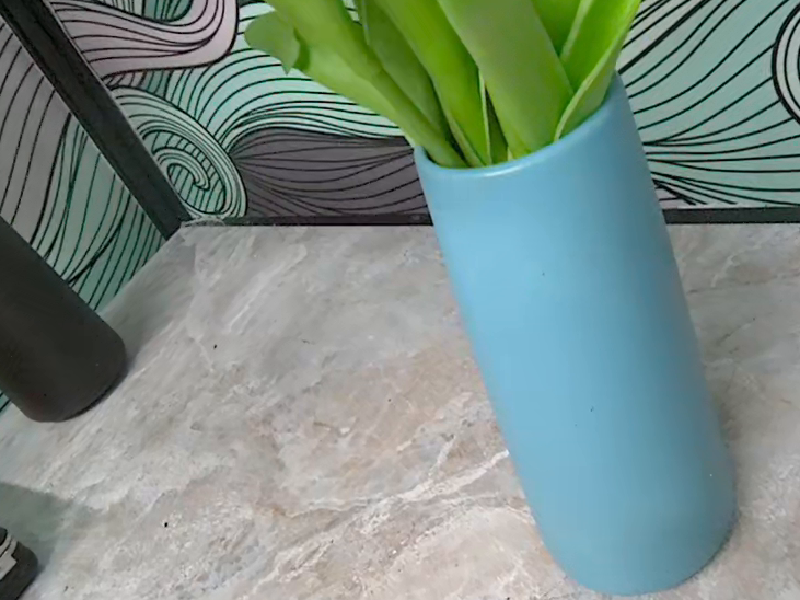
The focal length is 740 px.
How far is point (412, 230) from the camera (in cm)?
66.4
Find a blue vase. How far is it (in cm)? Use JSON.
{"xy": [553, 228], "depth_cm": 23.2}
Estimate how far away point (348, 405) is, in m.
0.534
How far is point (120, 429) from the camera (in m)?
0.609
